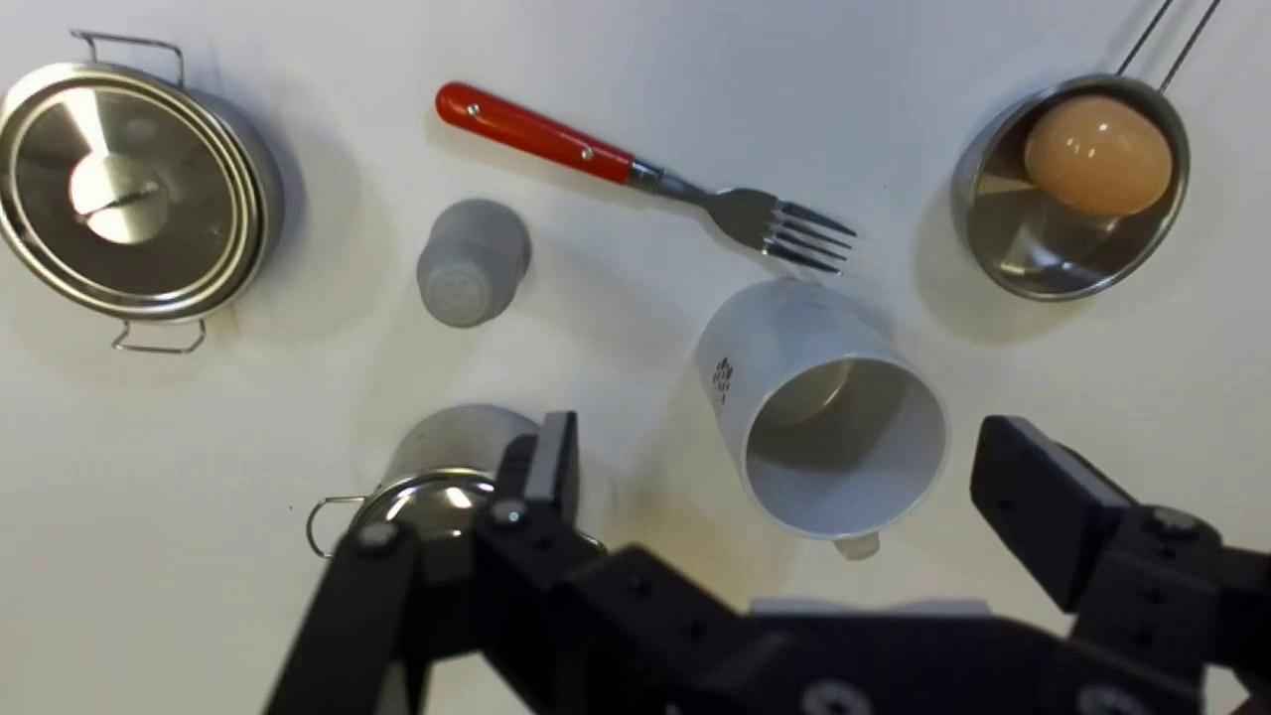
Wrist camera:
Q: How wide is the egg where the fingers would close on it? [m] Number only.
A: 0.059
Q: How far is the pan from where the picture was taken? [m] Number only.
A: 0.335
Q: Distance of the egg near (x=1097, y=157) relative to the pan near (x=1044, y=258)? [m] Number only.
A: 0.055
